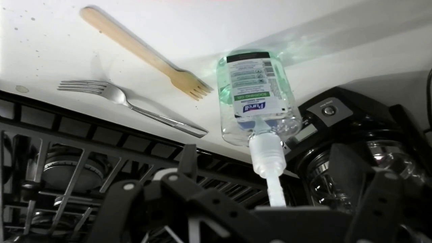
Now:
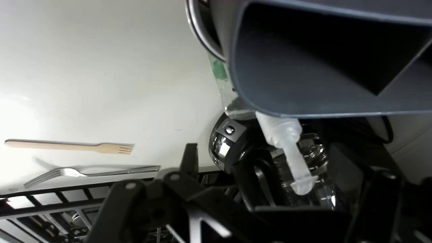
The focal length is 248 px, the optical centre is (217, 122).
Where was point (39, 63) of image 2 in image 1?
out of view
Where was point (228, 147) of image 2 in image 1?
[314, 130]
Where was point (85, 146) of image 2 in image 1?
[165, 65]
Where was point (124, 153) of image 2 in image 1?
[194, 96]
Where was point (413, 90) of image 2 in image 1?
out of view
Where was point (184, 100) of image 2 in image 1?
[307, 57]
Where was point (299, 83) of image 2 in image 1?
out of view
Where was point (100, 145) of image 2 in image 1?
[181, 73]
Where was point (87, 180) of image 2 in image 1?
[120, 116]
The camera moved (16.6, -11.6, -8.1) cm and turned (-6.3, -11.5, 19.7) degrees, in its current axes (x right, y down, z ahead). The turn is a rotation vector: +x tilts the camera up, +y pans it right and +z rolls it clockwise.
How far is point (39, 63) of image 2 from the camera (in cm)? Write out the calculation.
Match in image 1: out of view, so can't triangulate
Estimated depth ≈ 24.1 cm
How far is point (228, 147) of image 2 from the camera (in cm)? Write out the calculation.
Match in image 1: (314, 130)
Lens distortion: small
Corrected for the turn = (314, 130) rotated by (6.3, 11.5, -19.7) degrees = (369, 56)
Parallax in x = 369 - 228 = 141 px
Pixels from centre = 369 - 217 = 152 px
Depth = (focal length × move right - pixels from centre × move ahead) / parallax = (248 × 16.6 - 152 × (-8.1)) / 141 = (4116.8 - (-1231.2)) / 141 = 5348 / 141 = 37.9 cm
